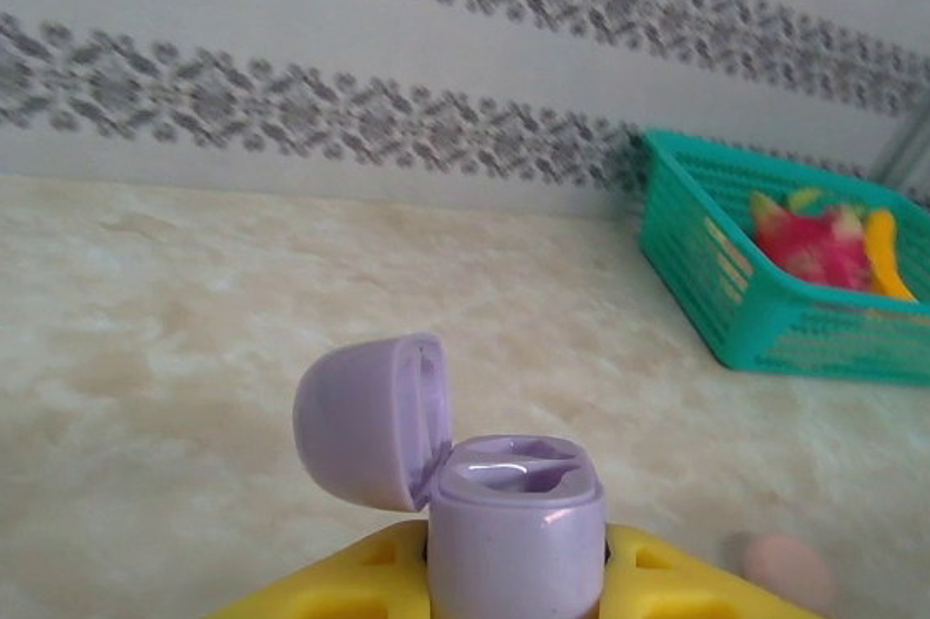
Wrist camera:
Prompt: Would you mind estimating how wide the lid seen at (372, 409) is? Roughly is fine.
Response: 2 cm

